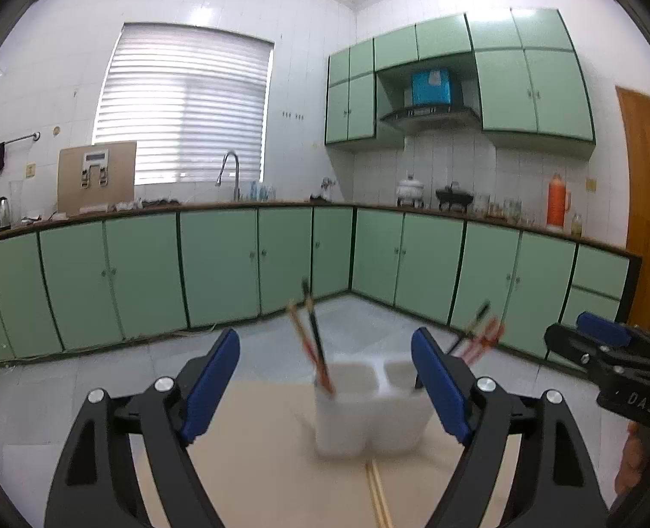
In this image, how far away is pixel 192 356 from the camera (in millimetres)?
1222

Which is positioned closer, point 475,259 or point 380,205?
point 475,259

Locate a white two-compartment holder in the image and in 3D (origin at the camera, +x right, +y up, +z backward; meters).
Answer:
(367, 407), at (0.045, -0.151, -0.246)

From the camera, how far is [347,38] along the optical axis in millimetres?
2264

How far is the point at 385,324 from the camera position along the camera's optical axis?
1.742m

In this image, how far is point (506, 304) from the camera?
127.5 centimetres

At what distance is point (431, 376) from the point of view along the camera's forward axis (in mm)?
100

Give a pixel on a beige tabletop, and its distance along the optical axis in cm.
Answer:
(256, 467), 24.7 cm

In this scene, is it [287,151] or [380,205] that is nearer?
[380,205]

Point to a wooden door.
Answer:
(646, 176)

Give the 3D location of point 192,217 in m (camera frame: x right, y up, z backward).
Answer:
(-0.723, 0.252, -1.300)

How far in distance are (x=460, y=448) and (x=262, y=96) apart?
2477 millimetres

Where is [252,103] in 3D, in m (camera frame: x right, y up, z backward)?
(-0.609, 1.356, -1.867)

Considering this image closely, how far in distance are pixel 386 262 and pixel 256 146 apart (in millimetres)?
1423

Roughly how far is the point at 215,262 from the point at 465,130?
6.987 ft

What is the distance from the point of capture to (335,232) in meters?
2.034

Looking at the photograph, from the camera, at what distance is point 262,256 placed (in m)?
1.623

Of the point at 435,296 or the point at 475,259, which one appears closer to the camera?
the point at 475,259

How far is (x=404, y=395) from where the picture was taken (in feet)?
0.801

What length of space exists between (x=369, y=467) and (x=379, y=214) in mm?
1828
